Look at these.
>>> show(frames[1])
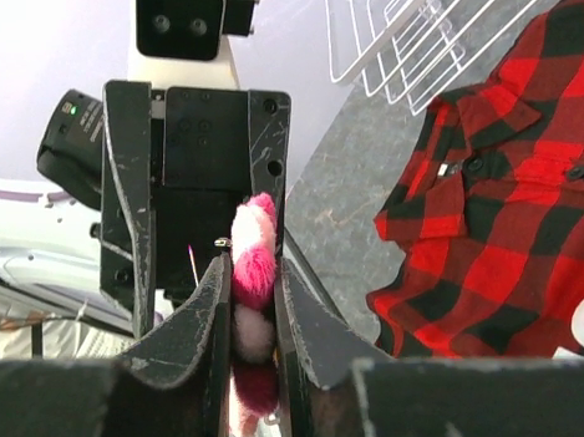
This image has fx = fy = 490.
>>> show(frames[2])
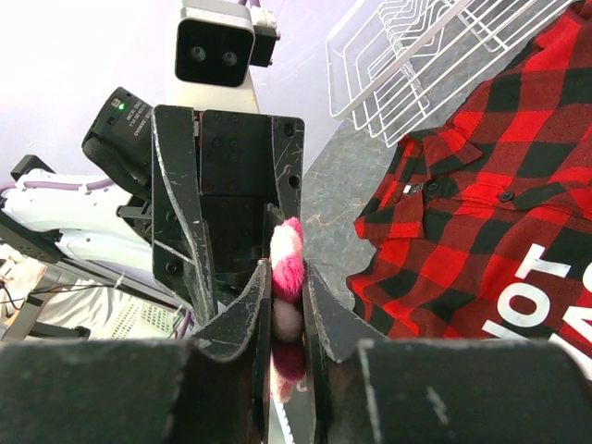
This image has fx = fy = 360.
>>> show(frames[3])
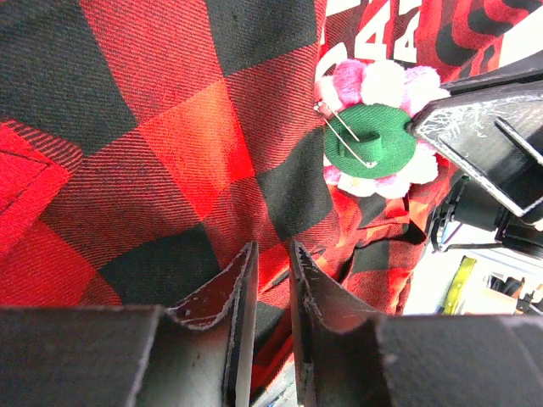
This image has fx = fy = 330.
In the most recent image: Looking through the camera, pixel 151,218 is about 109 millimeters away.
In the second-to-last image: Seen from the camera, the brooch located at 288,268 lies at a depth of 123 millimeters.
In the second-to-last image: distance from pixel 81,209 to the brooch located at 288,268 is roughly 363 millimeters
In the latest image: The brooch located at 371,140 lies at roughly 138 millimeters from the camera.
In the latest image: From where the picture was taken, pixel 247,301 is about 84 millimeters away.
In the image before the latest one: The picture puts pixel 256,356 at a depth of 71 millimeters.
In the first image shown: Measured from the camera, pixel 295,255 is 630 millimeters away.
